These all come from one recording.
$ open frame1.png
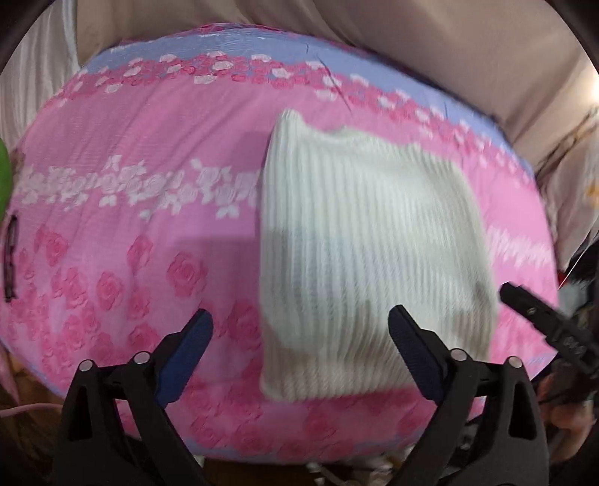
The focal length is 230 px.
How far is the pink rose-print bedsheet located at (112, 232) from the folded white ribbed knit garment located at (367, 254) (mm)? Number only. 224
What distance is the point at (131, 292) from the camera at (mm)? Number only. 155
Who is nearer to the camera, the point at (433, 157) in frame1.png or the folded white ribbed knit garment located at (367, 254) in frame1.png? folded white ribbed knit garment located at (367, 254) in frame1.png
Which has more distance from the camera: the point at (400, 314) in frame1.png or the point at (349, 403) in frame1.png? point at (349, 403) in frame1.png
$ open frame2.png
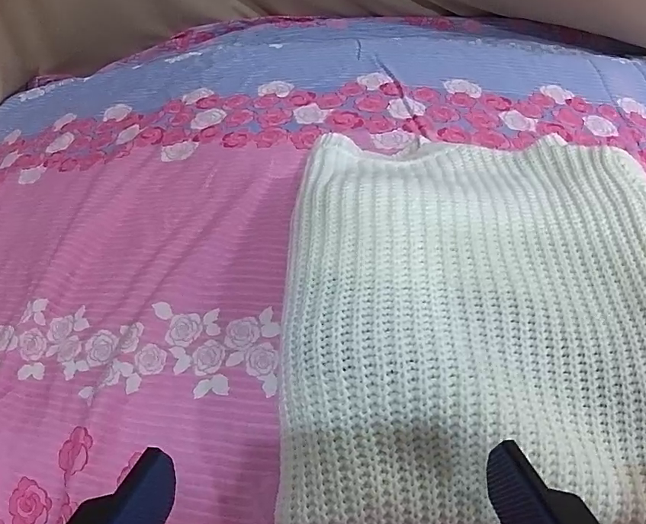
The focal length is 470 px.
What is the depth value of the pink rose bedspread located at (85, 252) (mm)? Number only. 336
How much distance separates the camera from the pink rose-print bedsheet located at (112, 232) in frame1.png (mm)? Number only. 165
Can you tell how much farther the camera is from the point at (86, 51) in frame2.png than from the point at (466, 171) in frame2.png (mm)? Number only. 366
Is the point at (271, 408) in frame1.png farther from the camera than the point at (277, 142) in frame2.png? No.
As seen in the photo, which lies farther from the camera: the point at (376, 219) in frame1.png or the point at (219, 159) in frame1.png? point at (219, 159) in frame1.png
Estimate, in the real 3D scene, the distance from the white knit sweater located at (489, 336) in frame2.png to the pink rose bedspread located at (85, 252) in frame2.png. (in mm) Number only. 299
